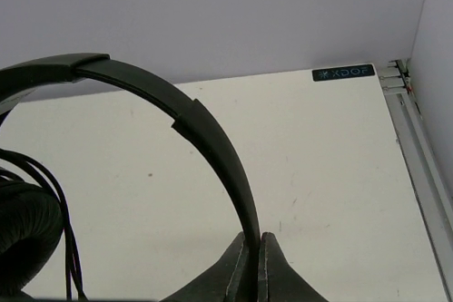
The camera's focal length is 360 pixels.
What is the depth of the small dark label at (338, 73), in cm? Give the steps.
Real span ~ 11.0 cm
Endpoints: (313, 76), (373, 69)
Apparent span = sqrt((373 - 313)**2 + (76 - 69)**2) = 60 px
Depth = focal length * real span / apparent span = 360 * 11.0 / 60 = 66.0 cm
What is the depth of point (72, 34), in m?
0.60
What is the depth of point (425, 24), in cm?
57.6
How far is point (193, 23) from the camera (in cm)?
59.0
